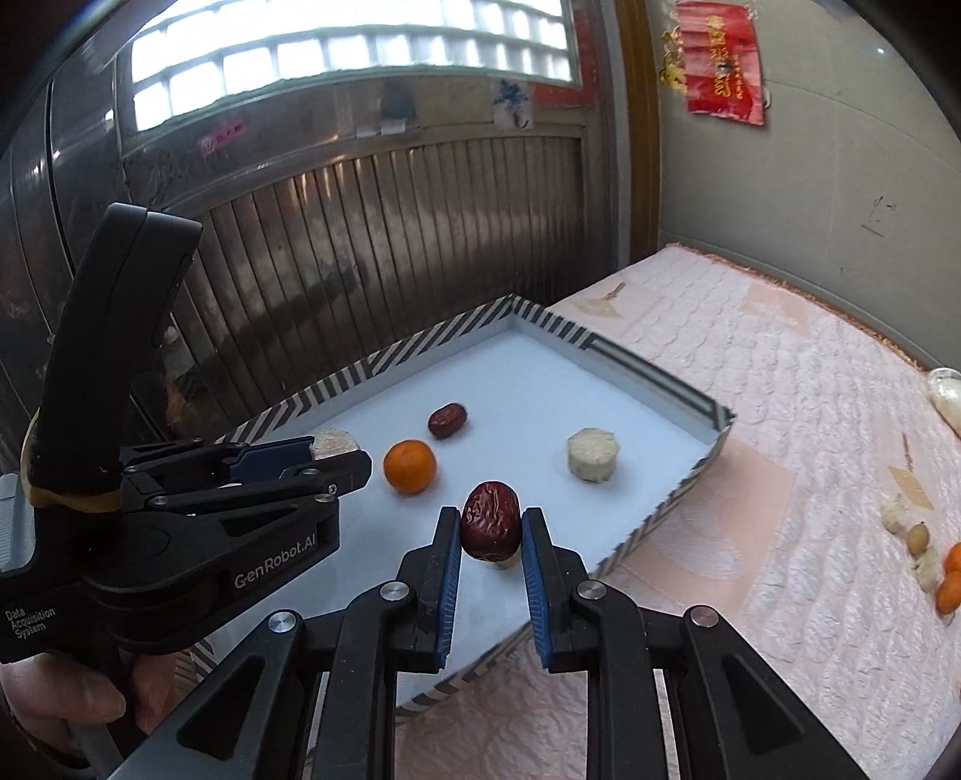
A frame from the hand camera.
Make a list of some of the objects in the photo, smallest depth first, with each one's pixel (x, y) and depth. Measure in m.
1. white cylindrical piece: [592, 453], 0.202 m
2. orange fruit: [409, 466], 0.207 m
3. small brown nut: [446, 420], 0.244 m
4. white tray: [497, 390], 0.284 m

